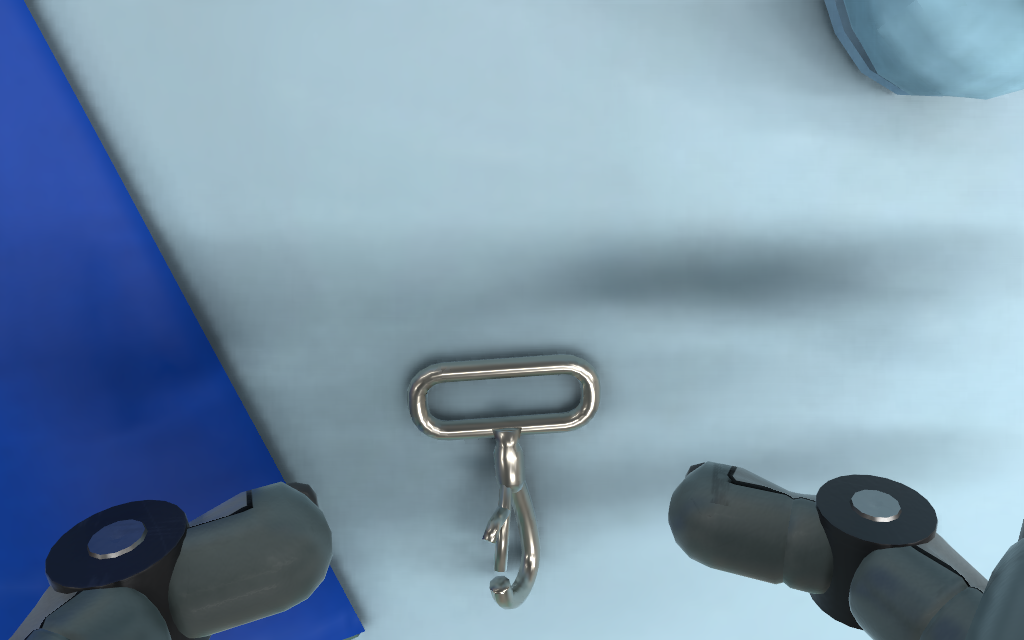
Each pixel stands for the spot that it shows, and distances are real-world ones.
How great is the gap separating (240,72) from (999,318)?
0.442ft

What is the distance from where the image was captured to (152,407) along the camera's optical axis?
0.414 feet

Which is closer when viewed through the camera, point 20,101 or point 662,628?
point 20,101

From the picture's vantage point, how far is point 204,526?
0.323 ft

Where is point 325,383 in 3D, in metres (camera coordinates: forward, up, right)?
(0.138, -0.011, -0.033)

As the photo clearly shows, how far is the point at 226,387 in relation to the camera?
133 millimetres

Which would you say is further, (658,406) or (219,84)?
(658,406)

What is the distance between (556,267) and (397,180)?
0.030 meters

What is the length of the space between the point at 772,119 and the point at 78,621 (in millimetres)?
116

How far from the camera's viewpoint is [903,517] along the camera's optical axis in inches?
3.62

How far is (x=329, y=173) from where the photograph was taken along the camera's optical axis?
12.3cm

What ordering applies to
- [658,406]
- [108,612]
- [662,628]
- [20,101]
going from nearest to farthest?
[108,612]
[20,101]
[658,406]
[662,628]

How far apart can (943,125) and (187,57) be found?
0.385 feet

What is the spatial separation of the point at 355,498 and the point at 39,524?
52 millimetres

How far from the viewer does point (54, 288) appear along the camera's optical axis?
117 millimetres

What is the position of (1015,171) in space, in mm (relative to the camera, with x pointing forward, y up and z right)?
(128, 24, 83)

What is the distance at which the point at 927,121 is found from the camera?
124mm

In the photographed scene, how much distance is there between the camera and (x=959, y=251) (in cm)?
13.3

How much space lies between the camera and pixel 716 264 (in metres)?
0.132

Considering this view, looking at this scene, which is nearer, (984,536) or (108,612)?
(108,612)

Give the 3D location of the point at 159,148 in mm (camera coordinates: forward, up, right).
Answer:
(120, 27, -54)

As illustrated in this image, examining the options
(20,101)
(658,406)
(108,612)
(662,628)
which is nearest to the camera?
(108,612)

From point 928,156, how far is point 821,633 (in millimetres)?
103
